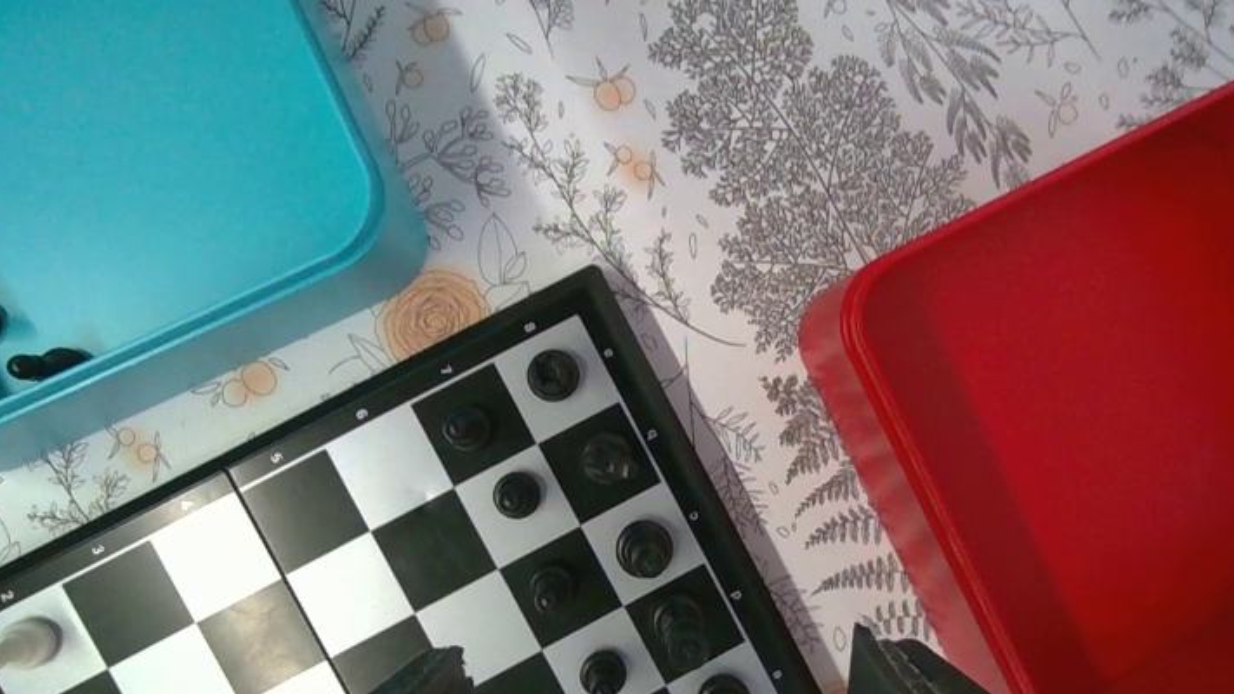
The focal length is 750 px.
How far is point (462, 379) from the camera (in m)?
0.252
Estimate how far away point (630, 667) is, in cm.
25.7
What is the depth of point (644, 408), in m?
0.257
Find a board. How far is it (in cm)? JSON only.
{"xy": [330, 554], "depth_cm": 24.9}
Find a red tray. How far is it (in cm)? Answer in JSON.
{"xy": [1101, 368], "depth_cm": 28.3}
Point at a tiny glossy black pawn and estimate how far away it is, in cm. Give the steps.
Location: (646, 547)
Edge pixels: (644, 519), (644, 576)
Size in pixels = 576 − 519 = 57 px
Physical size ≈ 1.9 cm
Depth = focal length × physical size ÷ size in pixels = 750 × 1.9 ÷ 57 = 25.0 cm
